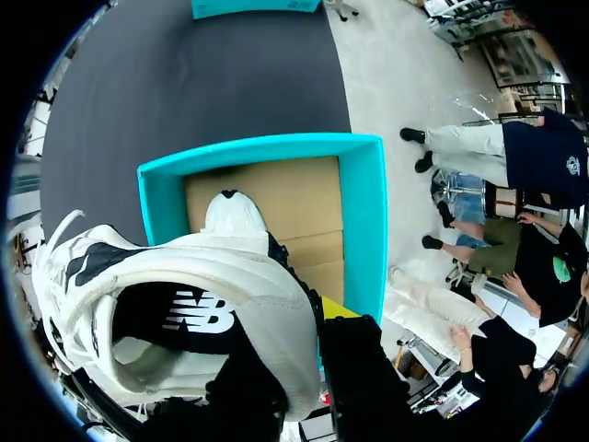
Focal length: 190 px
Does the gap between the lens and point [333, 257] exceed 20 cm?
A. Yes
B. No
A.
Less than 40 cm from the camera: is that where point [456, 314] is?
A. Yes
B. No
B.
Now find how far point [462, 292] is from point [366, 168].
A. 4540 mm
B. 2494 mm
B.
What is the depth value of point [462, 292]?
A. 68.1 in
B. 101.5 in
A.
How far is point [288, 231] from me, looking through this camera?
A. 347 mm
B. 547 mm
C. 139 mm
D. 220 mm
A.
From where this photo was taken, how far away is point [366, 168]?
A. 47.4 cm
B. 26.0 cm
B.
